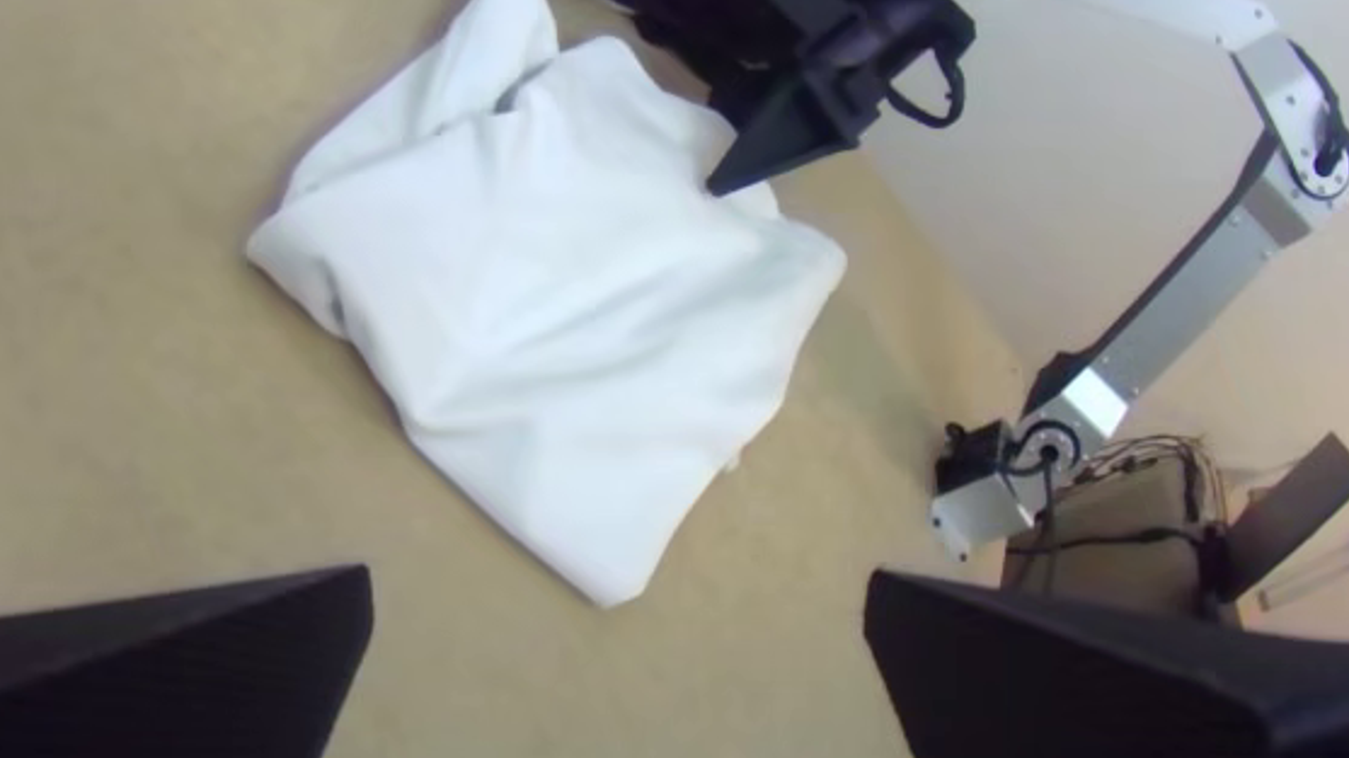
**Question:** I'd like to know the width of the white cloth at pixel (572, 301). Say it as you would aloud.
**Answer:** Twenty-four centimetres.

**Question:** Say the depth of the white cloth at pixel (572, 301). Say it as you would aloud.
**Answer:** Thirty-eight centimetres.

